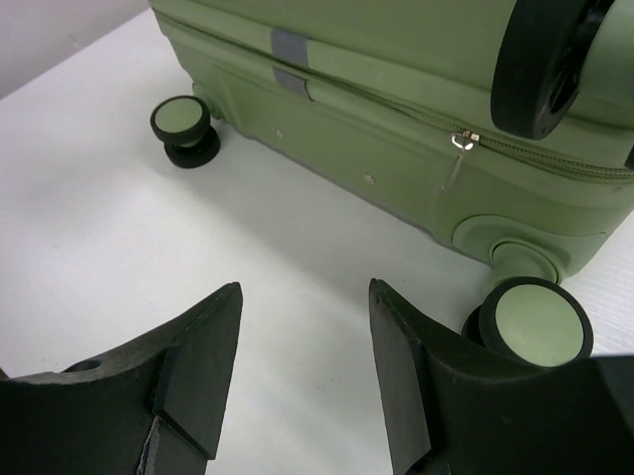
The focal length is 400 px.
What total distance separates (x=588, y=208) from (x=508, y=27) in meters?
0.120

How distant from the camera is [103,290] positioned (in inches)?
12.06

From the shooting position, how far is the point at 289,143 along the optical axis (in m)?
0.330

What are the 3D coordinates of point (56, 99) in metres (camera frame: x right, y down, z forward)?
(-0.338, -0.179, 0.502)

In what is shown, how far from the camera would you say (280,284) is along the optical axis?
0.287 metres

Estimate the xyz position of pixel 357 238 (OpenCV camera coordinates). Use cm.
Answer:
(3.2, 0.1, 30.3)

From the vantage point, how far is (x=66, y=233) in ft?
1.153

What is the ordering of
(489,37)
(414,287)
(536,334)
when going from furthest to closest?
(414,287) > (536,334) > (489,37)

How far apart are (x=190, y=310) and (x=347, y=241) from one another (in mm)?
201

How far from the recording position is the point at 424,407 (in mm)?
70

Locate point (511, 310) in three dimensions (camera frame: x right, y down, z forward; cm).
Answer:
(10.3, 3.9, 20.2)

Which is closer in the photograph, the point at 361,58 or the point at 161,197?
the point at 361,58

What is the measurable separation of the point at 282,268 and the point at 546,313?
175mm

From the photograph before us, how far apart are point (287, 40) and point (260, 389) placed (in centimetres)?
21.1

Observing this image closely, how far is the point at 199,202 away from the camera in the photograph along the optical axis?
0.352 m

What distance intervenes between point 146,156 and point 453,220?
0.316 meters

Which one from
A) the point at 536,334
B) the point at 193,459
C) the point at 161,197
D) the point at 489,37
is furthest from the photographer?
the point at 161,197

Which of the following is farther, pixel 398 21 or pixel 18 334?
pixel 18 334

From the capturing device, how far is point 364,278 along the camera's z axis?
281 millimetres

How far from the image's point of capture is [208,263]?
0.308 metres

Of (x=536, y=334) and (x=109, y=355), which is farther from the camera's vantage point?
(x=536, y=334)

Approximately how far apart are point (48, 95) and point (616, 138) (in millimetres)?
615

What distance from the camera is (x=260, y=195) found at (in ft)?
1.137
